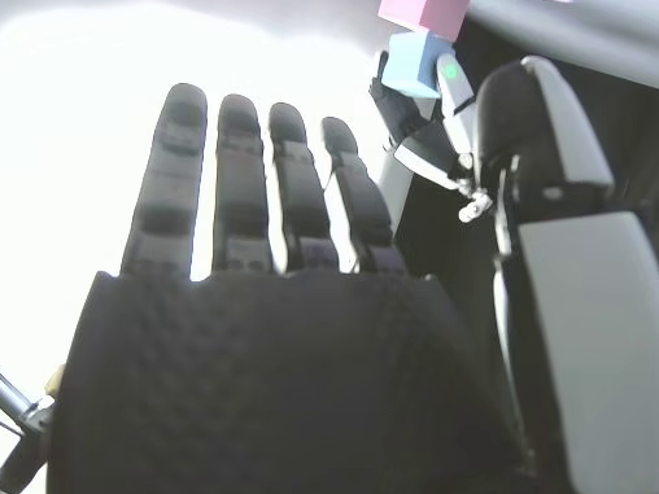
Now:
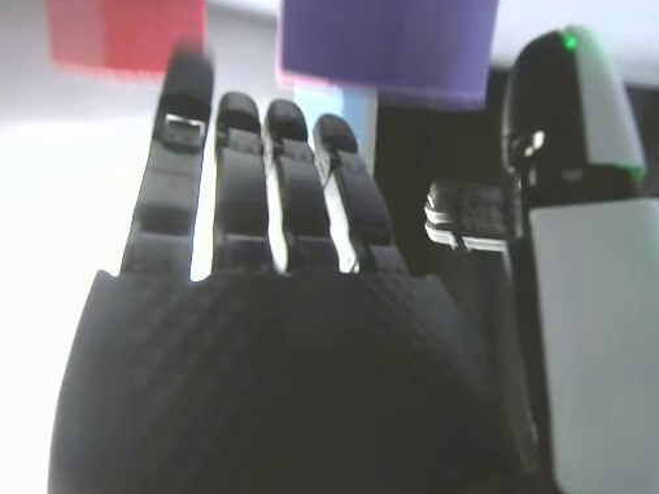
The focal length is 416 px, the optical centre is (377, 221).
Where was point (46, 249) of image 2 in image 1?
[119, 115]
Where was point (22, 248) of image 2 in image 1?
[101, 108]
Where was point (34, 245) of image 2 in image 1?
[111, 109]
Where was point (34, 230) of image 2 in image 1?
[114, 95]
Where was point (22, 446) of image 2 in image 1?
[58, 292]
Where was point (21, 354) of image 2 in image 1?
[77, 206]
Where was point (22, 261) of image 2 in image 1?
[98, 120]
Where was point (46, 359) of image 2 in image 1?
[96, 217]
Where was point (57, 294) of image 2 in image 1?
[120, 160]
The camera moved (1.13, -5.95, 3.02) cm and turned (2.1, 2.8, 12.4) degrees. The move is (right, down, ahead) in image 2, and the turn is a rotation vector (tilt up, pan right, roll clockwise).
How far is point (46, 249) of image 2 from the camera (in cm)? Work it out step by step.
In image 1: (119, 115)
Lens distortion: too large to triangulate
Depth by eye ≈ 37.9 cm
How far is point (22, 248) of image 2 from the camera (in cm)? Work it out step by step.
In image 1: (101, 108)
Lens distortion: too large to triangulate
Depth by eye ≈ 36.4 cm
